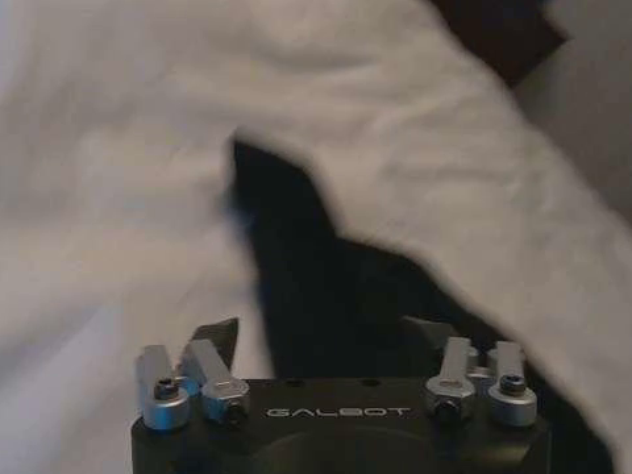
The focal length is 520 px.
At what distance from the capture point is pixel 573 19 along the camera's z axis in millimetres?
3037

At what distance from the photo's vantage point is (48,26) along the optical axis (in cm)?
26.5

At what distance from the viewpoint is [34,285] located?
213 mm

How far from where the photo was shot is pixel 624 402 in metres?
0.59

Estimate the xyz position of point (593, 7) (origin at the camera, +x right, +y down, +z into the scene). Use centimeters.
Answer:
(159.4, -132.4, 298.4)

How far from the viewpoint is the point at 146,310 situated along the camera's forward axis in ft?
0.80

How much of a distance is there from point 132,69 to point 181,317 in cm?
15.9

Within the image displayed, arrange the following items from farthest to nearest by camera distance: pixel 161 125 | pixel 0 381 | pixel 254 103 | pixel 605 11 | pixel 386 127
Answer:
1. pixel 605 11
2. pixel 386 127
3. pixel 254 103
4. pixel 161 125
5. pixel 0 381

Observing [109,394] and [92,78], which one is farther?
[92,78]

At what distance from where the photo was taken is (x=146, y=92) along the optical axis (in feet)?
1.03

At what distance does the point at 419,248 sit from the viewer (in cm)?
46.3

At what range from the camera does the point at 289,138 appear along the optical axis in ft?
1.42

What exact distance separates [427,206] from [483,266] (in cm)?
8.4

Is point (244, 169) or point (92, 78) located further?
point (244, 169)

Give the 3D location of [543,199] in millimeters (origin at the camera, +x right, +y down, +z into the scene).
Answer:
(412, -69, 958)

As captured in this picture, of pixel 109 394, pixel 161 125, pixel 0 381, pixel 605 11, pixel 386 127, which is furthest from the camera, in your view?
pixel 605 11

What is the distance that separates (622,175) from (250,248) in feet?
11.72

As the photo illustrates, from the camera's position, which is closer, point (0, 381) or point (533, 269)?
point (0, 381)

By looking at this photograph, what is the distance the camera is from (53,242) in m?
0.23

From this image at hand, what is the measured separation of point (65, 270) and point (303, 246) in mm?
147

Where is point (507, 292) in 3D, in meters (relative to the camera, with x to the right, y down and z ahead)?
(0.193, 0.056, 0.535)

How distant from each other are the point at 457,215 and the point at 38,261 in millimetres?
465

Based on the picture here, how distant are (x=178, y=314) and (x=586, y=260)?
80.1cm
